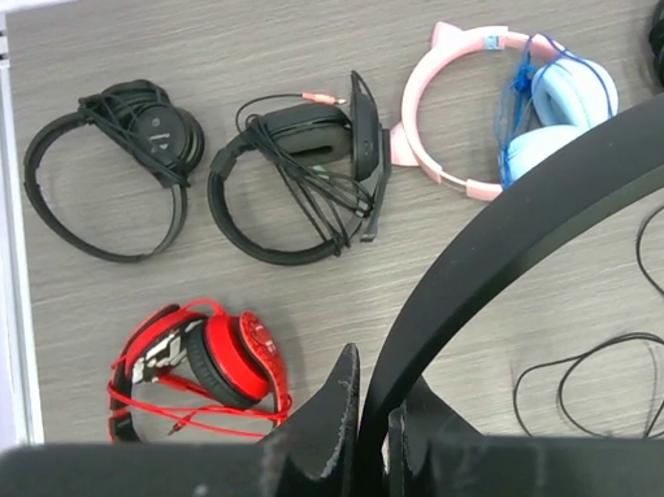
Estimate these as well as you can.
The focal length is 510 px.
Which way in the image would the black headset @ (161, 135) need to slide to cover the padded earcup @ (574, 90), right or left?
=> Right.
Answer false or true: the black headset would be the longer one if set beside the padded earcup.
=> True.
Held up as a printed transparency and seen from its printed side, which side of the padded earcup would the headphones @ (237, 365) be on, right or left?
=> Left.
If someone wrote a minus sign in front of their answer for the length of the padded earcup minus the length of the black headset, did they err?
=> No.
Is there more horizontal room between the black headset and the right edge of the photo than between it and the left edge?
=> Yes.
